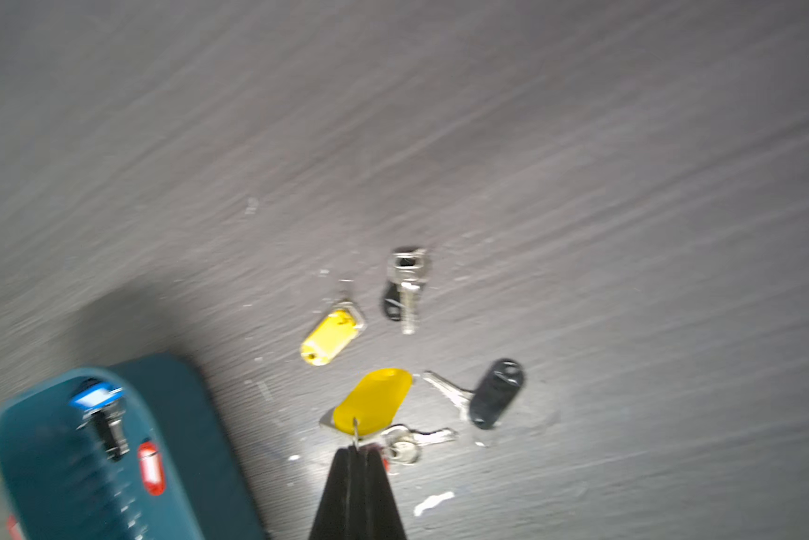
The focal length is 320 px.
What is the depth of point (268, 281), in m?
0.247
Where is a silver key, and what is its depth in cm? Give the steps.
Position in the image: (410, 265)
Endpoints: (408, 251), (408, 334)
Apparent span = 334 - 251 = 83 px
Real span: about 5.5 cm
Depth = focal length * real span / apparent span = 320 * 5.5 / 83 = 21.2 cm
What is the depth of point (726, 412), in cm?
18.8
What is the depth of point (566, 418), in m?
0.209
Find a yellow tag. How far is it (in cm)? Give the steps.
Position in the image: (341, 325)
Endpoints: (307, 362), (357, 309)
Apparent span = sqrt((357 - 307)^2 + (362 - 309)^2) = 73 px
Real span: about 5.5 cm
Depth = focal length * real span / apparent span = 320 * 5.5 / 73 = 24.1 cm
